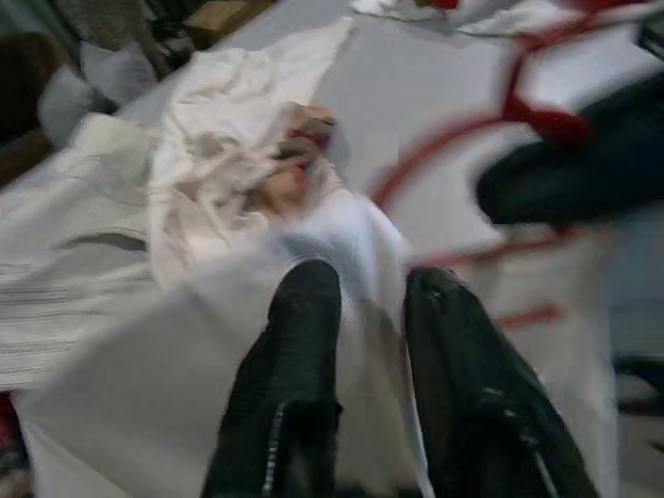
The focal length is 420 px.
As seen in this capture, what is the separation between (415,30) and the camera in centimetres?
56.3

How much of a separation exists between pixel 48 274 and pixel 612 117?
0.345 meters

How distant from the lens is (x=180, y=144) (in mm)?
469

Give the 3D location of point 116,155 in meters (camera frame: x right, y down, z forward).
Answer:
(-0.230, -0.100, 0.443)

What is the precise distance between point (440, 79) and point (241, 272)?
0.433 metres

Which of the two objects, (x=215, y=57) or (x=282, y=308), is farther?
(x=215, y=57)

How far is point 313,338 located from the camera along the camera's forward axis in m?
0.067

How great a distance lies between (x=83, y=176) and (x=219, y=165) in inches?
5.12

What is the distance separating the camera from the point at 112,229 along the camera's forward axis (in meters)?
0.338

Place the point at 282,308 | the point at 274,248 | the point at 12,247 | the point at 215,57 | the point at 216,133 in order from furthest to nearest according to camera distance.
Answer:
the point at 215,57 > the point at 216,133 > the point at 12,247 > the point at 274,248 > the point at 282,308

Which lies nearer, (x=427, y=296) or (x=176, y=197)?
(x=427, y=296)

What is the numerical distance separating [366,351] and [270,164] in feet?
1.018

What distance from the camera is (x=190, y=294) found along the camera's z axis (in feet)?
0.366

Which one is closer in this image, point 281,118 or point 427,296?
point 427,296

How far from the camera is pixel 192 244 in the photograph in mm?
338

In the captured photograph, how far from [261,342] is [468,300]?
37 millimetres

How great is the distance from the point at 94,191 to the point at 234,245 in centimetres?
16.4

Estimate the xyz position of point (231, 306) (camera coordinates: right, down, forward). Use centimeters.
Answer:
(-2.7, 1.5, 11.1)

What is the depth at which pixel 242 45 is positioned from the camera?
0.743m

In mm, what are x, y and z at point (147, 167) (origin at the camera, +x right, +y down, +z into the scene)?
(-208, -92, 467)

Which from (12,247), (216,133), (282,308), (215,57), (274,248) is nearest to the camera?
(282,308)

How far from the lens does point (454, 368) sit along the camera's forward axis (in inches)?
2.47

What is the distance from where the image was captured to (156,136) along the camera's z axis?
55.4 cm
